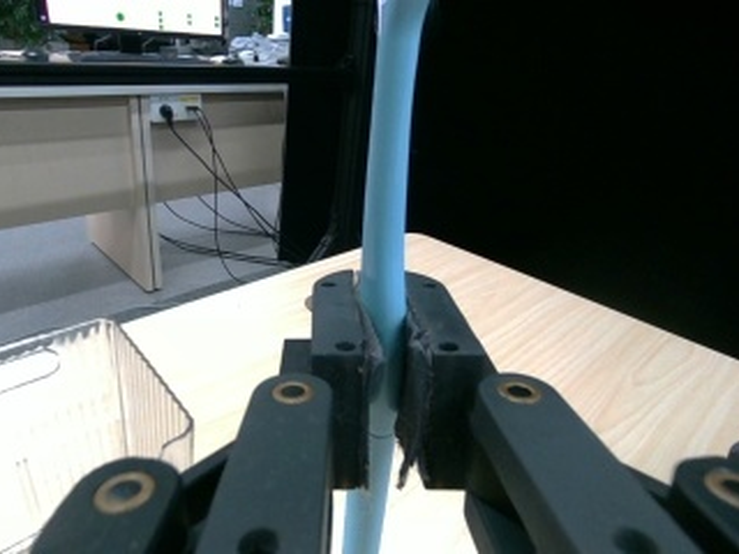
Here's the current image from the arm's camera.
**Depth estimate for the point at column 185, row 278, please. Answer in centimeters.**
190.1 centimeters from the camera.

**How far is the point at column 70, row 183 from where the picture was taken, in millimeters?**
1463 millimeters from the camera.

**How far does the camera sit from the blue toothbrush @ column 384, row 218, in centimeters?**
About 8.9 centimeters from the camera.

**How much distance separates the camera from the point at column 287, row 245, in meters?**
Approximately 1.697 meters.

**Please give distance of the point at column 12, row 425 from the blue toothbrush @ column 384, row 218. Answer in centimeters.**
They're about 24.0 centimeters apart.

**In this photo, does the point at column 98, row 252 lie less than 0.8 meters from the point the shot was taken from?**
No.

